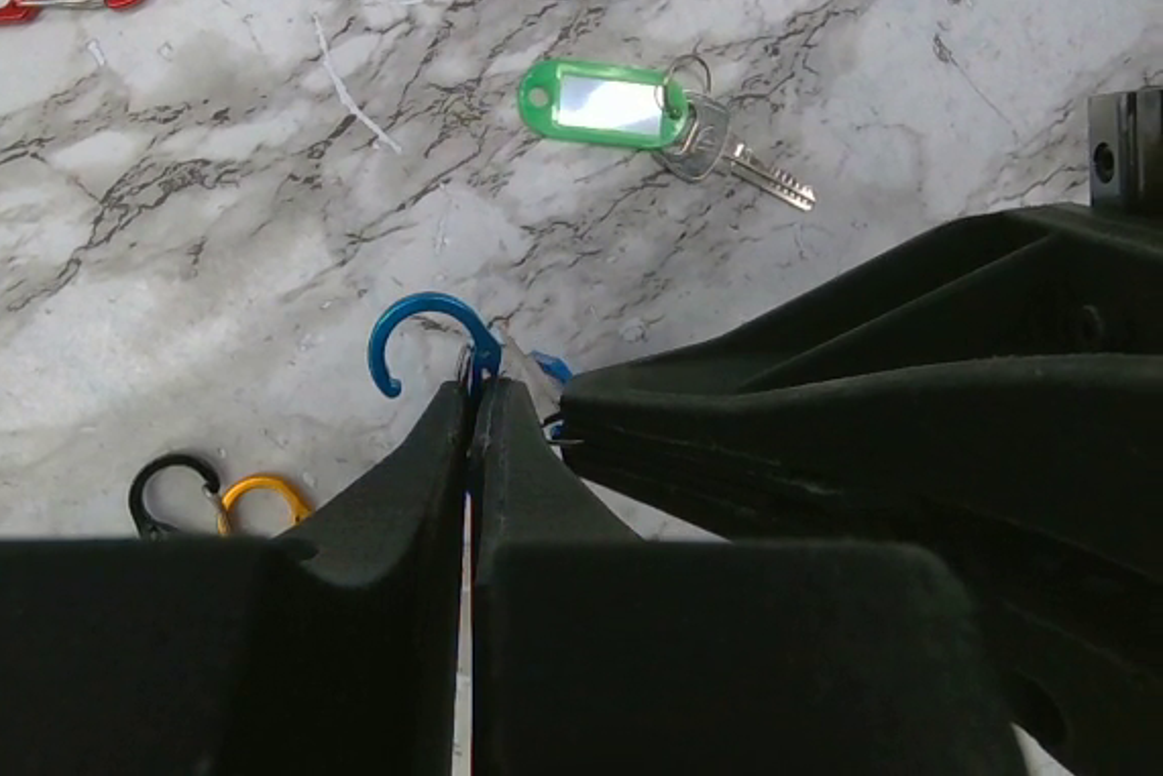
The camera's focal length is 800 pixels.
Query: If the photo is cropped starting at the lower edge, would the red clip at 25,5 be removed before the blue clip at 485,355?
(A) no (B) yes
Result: A
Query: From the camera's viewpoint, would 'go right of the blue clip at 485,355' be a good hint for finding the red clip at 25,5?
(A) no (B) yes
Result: A
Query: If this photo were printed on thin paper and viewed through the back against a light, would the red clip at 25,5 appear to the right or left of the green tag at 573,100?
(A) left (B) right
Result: B
